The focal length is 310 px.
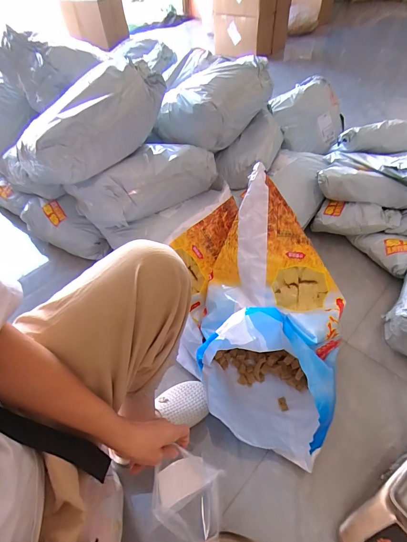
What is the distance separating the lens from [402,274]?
0.841m

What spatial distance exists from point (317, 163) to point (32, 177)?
87.2 cm

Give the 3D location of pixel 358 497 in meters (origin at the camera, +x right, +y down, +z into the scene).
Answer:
(0.294, 0.431, 0.581)

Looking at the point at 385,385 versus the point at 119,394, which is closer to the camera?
the point at 119,394

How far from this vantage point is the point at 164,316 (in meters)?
0.426

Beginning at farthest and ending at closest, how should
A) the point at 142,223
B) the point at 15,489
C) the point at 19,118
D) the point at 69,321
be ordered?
1. the point at 19,118
2. the point at 142,223
3. the point at 69,321
4. the point at 15,489

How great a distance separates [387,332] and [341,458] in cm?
32.5

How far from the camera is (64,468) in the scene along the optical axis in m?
0.371

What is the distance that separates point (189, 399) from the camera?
0.683m

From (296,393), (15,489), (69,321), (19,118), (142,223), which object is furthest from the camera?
(19,118)

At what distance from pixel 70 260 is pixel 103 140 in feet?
1.460

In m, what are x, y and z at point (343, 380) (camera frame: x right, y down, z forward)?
(0.332, 0.261, 0.726)

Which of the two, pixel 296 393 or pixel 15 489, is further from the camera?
pixel 296 393

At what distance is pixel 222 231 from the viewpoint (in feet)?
2.746

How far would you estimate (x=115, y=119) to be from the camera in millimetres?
743

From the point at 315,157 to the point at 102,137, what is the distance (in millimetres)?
667

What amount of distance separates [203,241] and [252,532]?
2.042 feet

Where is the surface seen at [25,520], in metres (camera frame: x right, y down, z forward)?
(-0.185, 0.259, 0.317)

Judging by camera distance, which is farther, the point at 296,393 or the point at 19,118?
the point at 19,118

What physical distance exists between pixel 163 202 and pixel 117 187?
141mm

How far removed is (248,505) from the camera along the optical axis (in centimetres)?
58.8

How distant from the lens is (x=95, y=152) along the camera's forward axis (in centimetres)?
71.9

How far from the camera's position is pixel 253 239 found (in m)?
0.694
